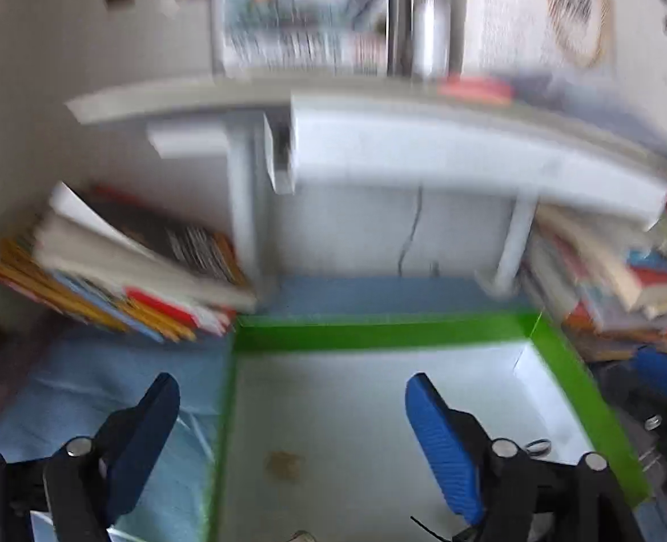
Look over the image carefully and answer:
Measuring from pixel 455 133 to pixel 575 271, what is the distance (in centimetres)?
29.2

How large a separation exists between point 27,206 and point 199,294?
0.952ft

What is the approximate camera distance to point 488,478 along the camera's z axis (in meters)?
0.065

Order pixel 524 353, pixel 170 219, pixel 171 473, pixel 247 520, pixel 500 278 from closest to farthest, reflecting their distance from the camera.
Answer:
pixel 247 520, pixel 171 473, pixel 524 353, pixel 170 219, pixel 500 278

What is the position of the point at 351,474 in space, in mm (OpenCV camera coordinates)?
(17, 147, 225)

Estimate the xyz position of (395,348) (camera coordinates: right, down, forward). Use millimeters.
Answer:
(53, 64, 286)

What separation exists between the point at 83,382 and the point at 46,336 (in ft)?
0.346

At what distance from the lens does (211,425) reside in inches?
9.90

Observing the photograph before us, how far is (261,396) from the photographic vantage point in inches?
10.05

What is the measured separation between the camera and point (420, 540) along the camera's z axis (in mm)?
179

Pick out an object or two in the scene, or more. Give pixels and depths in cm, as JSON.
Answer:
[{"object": "green box", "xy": [381, 329], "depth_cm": 27.3}, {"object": "white shelf", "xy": [405, 133], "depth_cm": 12.9}]

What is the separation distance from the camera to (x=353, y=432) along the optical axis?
0.840 feet

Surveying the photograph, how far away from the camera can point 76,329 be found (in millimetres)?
314

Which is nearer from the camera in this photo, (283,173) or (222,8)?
(283,173)

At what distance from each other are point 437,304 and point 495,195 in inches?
7.07

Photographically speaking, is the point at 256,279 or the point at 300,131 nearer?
the point at 300,131

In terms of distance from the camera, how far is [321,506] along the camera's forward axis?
0.659 feet

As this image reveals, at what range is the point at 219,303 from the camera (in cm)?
32.5
